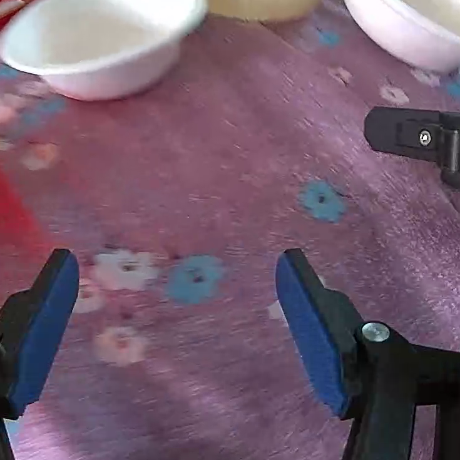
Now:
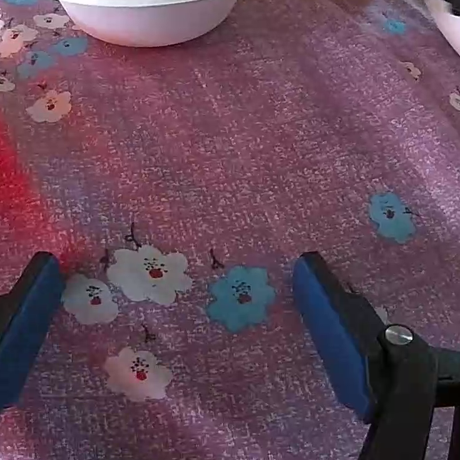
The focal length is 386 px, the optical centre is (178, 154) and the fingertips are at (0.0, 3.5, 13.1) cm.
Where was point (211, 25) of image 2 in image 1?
[162, 71]
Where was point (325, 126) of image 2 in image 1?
[260, 137]
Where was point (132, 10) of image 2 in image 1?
[95, 72]
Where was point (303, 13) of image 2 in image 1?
[240, 44]
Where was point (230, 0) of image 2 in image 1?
[174, 48]
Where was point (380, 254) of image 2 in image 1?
[314, 232]
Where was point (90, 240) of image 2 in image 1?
[79, 251]
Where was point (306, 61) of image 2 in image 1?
[243, 86]
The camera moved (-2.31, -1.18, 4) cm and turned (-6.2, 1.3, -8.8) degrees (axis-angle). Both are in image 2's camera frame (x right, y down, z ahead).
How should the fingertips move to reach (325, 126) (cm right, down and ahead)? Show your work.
Same point in image 1: (260, 137)
Lens distortion: too large to triangulate
Depth by eye ≈ 16.1 cm
Right of the camera ≈ 6.5 cm
Down from the camera ≈ -1.2 cm
From the fingertips = (right, down, depth) - fingertips = (6.5, -1.2, 16.1) - (0.0, 3.5, 13.1) = (6.5, -4.7, 3.0) cm
Is that point where the fingertips would close? no
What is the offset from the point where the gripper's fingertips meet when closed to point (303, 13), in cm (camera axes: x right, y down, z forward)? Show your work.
Same point in image 1: (240, 44)
Lens distortion: too large to triangulate
Depth by eye ≈ 21.1 cm
Right of the camera ≈ 7.5 cm
Down from the camera ≈ -8.4 cm
From the fingertips = (right, down, depth) - fingertips = (7.5, -8.4, 21.1) - (0.0, 3.5, 13.1) = (7.5, -11.9, 8.0) cm
Is that point where the fingertips would close? no
